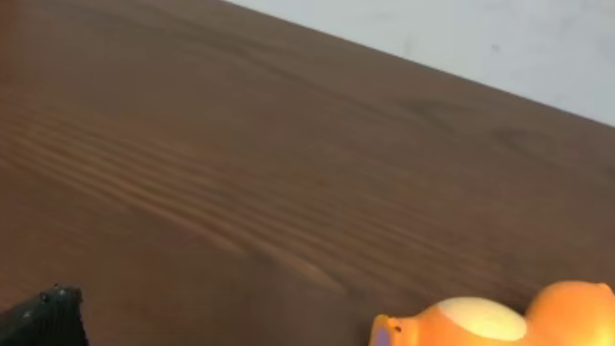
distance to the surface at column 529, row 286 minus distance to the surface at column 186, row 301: 5.6 cm
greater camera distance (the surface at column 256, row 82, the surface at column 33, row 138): the surface at column 256, row 82
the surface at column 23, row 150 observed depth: 37.6 cm
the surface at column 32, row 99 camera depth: 42.3 cm
